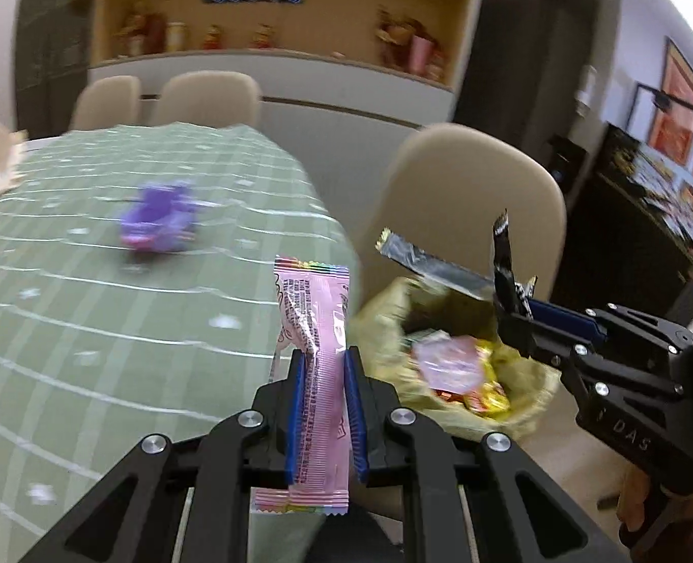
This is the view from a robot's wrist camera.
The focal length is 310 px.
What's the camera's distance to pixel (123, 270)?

Roughly 9 in.

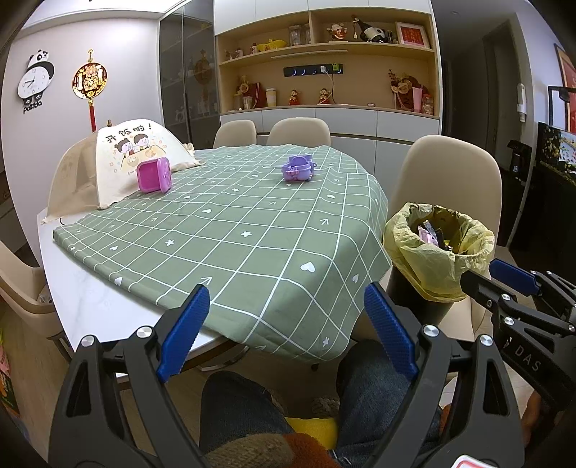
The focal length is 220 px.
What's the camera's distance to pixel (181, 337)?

Roughly 3 in.

